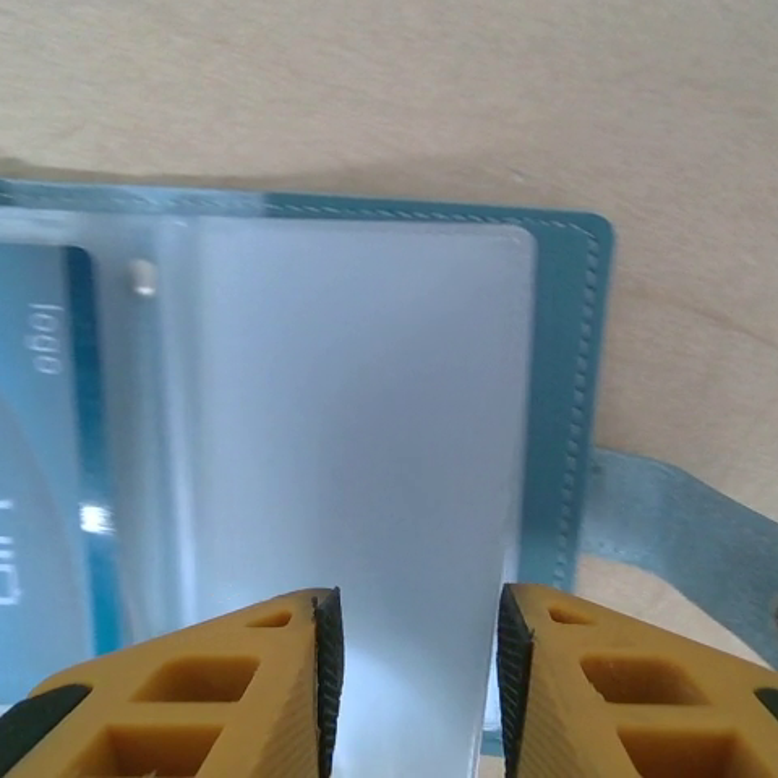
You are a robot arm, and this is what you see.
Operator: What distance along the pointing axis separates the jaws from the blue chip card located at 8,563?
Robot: 2.0 centimeters.
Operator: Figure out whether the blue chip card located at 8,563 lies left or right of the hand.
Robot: Left.
